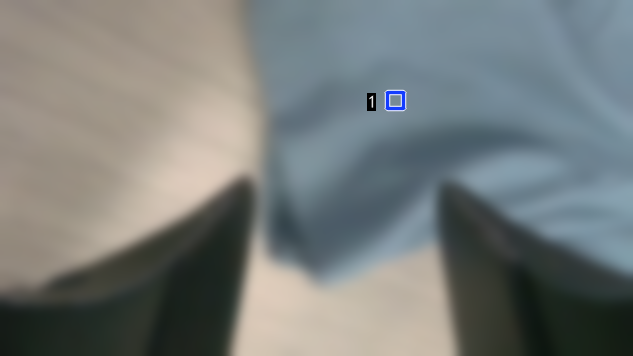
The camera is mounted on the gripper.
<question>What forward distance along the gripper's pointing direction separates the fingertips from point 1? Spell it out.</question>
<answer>ten centimetres</answer>
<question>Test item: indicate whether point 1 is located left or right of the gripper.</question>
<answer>right</answer>
